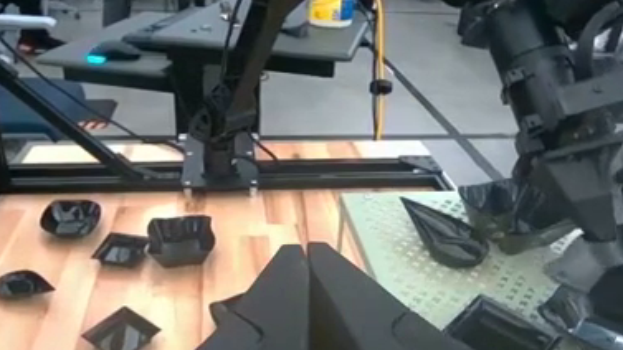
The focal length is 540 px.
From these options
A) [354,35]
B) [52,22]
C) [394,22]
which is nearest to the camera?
[354,35]

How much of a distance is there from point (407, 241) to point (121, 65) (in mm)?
921

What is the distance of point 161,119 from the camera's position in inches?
123.59

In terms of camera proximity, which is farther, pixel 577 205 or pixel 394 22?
pixel 394 22

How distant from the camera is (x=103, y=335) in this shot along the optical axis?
0.557 metres

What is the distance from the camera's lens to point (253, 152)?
37.03 inches

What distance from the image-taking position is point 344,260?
9.7 centimetres

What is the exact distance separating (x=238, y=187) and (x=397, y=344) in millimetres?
801

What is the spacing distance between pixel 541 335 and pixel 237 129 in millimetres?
562

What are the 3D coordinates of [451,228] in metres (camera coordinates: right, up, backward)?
(0.129, -0.050, -0.515)

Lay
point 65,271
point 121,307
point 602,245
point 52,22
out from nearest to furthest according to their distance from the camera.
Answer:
point 602,245 → point 121,307 → point 65,271 → point 52,22

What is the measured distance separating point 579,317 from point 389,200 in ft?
0.713

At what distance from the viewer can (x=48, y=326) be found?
1.884ft

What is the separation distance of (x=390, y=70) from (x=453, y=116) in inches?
34.96

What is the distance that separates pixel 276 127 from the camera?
3125 millimetres

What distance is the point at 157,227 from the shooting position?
2.316 ft

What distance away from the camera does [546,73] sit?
16.90 inches

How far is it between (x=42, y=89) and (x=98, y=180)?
0.178 meters

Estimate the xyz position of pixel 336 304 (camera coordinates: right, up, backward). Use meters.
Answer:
(0.003, -0.019, -0.080)

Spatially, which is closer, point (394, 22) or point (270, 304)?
point (270, 304)

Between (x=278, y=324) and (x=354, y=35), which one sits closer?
(x=278, y=324)

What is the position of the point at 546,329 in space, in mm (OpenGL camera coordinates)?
(168, -112, -407)

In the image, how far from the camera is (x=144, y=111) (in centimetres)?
322.0
